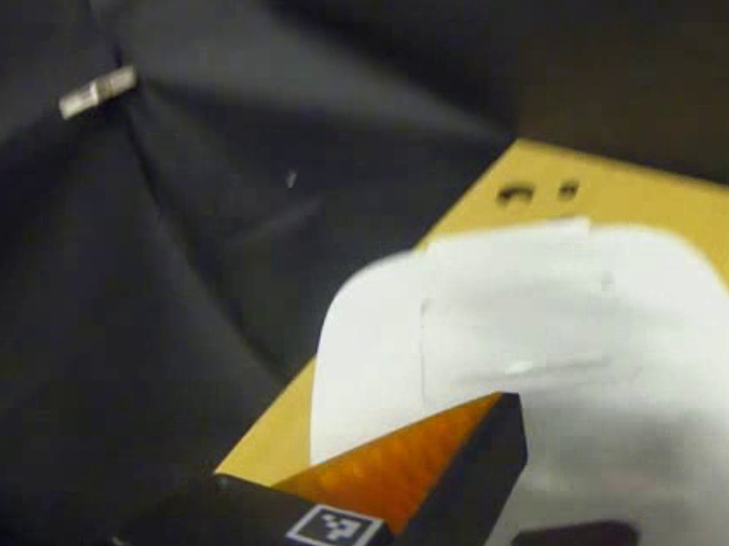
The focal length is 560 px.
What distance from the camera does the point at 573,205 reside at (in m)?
0.585

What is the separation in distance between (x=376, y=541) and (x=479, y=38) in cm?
51.0

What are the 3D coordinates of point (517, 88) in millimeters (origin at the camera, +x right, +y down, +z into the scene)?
(151, -215, 525)

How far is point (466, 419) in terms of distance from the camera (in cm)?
14.7

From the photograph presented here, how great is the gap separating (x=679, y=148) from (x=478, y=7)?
0.843ft

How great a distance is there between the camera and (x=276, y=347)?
35.91 inches

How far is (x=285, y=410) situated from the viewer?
1.682 ft

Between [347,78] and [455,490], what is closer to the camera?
[455,490]

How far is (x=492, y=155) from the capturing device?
2.262 ft

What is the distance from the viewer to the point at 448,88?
23.44 inches

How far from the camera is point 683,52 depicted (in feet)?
1.157

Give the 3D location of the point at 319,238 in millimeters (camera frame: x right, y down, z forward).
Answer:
(-71, -56, 869)

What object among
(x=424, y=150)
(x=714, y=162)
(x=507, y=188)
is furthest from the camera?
(x=424, y=150)

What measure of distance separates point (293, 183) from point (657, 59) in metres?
0.570

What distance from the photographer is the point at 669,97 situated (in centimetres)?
40.8

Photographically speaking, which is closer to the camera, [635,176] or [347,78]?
[635,176]

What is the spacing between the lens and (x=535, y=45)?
45.0 cm

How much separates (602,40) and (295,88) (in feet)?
1.395

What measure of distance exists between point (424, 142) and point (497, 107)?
14.5 centimetres

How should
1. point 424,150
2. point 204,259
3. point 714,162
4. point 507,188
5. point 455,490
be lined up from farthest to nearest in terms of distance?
point 204,259 > point 424,150 > point 507,188 > point 714,162 > point 455,490

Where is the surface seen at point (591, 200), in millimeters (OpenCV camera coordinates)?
(257, -92, 580)

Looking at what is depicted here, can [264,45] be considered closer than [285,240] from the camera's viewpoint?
Yes

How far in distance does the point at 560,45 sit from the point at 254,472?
1.711ft
